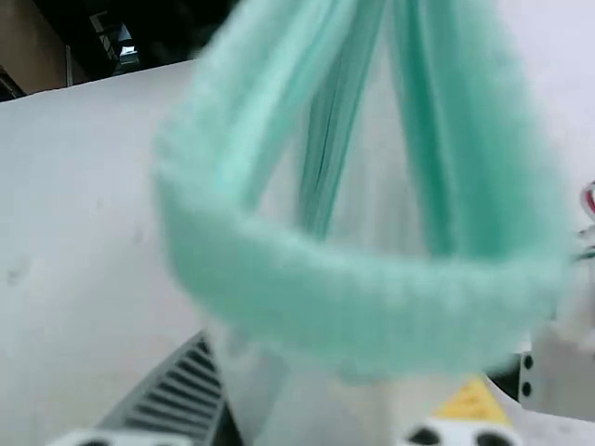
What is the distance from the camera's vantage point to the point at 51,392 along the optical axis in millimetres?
229

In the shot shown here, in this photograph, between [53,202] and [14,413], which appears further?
[53,202]

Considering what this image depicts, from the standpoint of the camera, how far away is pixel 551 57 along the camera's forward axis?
14.70 inches

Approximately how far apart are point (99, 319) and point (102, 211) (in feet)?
0.282

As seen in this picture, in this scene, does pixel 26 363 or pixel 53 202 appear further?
pixel 53 202

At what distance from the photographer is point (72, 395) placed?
0.227 m

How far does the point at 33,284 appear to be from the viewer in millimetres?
271

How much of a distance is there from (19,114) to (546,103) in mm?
453

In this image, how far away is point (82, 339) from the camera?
246mm

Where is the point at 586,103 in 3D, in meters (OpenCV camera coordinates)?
(0.232, -0.096, 0.336)

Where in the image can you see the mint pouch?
(353, 308)

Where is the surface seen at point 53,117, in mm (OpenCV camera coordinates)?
(-215, -94, 373)

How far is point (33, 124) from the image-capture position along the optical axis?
0.368 meters

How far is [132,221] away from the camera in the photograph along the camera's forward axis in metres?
0.296

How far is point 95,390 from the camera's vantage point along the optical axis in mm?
228

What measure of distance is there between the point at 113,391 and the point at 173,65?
305mm

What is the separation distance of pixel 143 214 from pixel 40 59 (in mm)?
930

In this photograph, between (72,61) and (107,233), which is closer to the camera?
(107,233)
